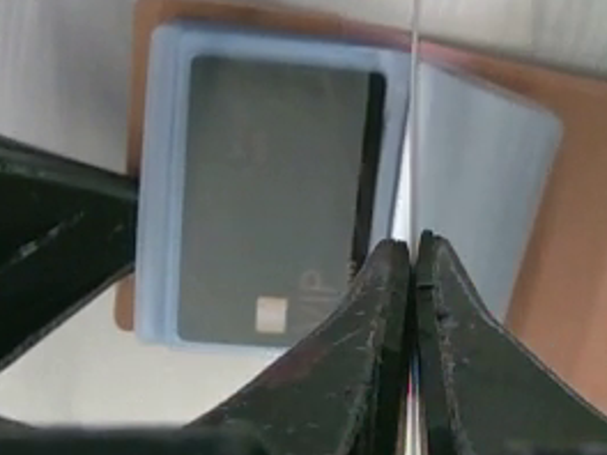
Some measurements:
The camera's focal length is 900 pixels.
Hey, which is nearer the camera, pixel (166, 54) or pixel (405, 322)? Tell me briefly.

Pixel (405, 322) is the nearer one.

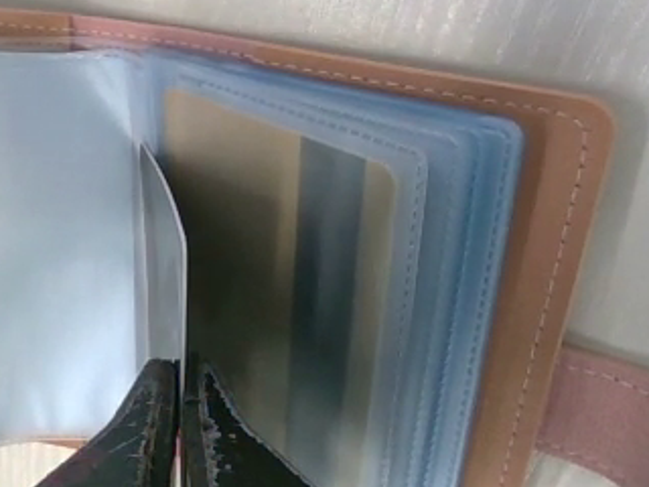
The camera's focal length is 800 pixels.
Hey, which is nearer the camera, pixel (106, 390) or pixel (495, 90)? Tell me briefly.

Pixel (495, 90) is the nearer one.

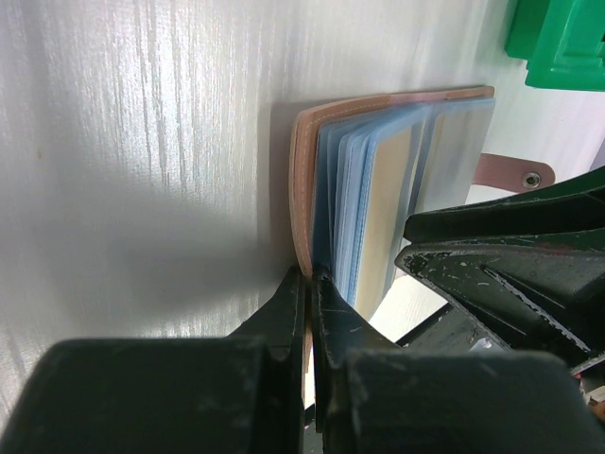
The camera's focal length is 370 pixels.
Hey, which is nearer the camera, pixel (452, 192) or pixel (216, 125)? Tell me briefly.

Pixel (216, 125) is the nearer one.

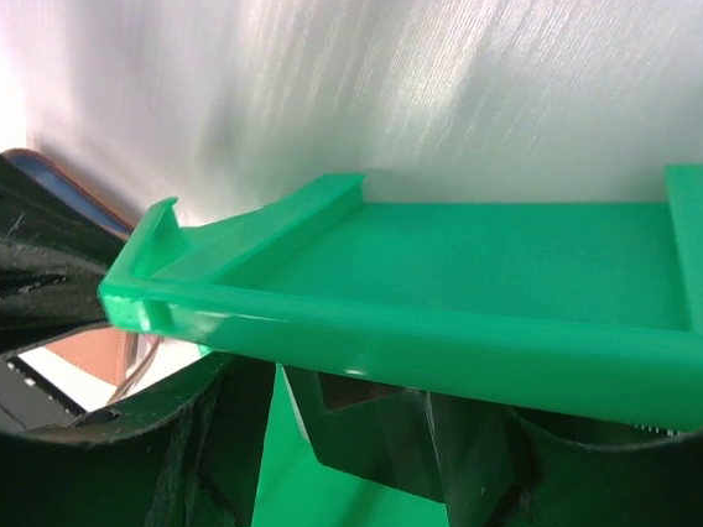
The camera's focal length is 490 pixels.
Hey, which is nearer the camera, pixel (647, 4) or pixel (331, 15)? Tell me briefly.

Pixel (647, 4) is the nearer one.

